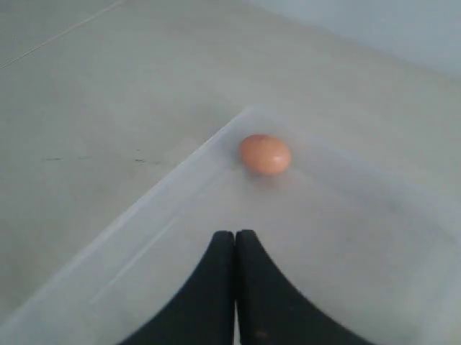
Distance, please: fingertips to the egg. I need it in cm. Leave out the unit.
24.5
